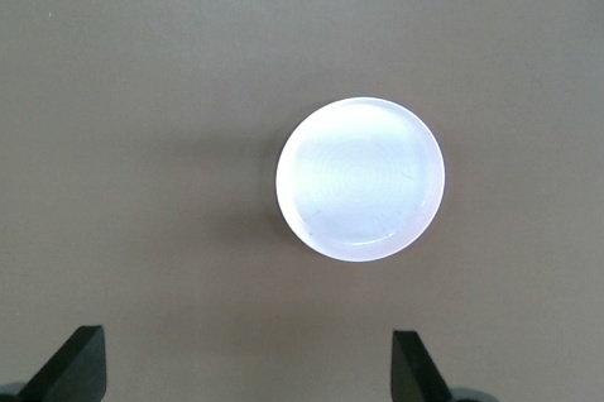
would 610mm of forward travel leave the gripper short of the white plate at pixel 362,164
Write 1 for yes and 0 for no.
Answer: 0
Would the gripper have to move left or right to meet the white plate at pixel 362,164?
Answer: That's right.
